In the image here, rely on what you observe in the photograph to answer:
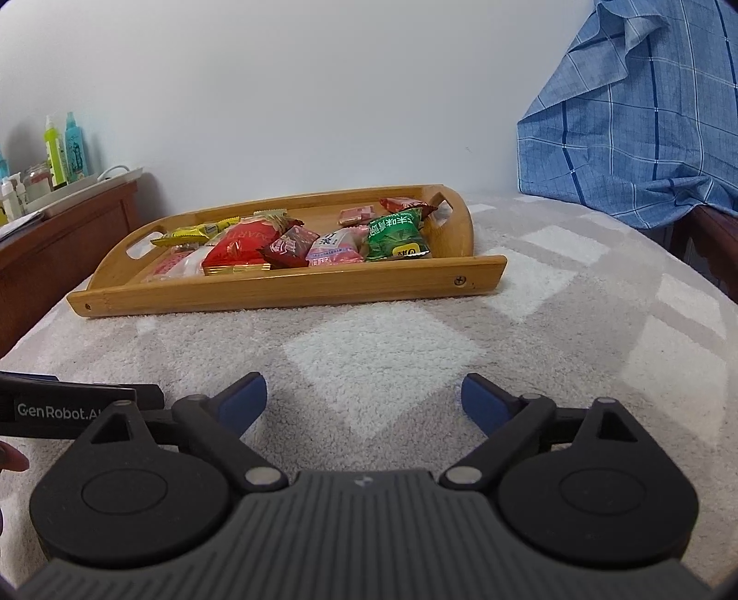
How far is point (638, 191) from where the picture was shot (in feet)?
1.407

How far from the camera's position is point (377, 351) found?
0.626 feet

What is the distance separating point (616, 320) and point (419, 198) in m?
0.287

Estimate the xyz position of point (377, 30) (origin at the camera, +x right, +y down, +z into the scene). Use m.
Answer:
(0.024, -0.492, 0.508)

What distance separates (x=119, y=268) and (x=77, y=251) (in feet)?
0.903

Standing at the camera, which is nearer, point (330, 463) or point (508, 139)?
point (330, 463)

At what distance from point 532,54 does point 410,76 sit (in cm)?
26.0

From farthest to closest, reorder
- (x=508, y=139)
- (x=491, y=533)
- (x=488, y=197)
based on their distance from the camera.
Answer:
(x=508, y=139) → (x=488, y=197) → (x=491, y=533)

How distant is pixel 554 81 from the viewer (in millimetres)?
510

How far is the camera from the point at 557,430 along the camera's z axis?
7.8cm

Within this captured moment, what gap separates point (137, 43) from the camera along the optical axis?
48.9cm

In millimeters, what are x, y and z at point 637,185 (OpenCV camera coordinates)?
(462, -183, 428)

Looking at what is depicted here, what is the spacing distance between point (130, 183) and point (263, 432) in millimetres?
660

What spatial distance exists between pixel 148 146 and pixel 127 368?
2.157 ft

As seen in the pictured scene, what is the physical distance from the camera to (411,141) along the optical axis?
2.017 feet

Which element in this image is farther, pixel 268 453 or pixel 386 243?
pixel 386 243

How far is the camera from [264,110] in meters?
0.589

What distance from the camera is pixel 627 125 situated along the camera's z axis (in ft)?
1.552

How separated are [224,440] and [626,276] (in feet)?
1.044

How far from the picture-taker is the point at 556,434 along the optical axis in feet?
0.257

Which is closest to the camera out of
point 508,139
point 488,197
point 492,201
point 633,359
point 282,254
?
point 633,359

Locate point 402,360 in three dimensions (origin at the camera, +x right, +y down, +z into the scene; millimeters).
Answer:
(21, 36, 183)
